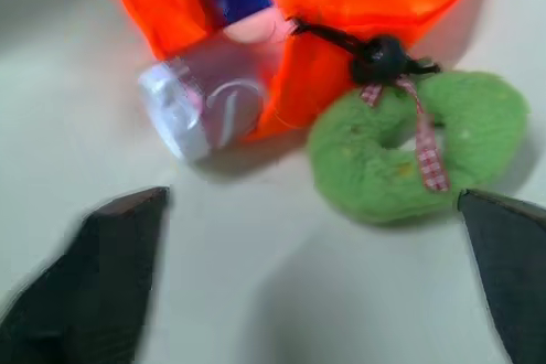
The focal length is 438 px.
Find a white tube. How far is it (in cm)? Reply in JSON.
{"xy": [201, 103], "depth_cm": 14.8}
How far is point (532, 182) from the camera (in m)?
0.15
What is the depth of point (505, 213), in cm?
8.3
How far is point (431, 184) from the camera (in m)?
0.14
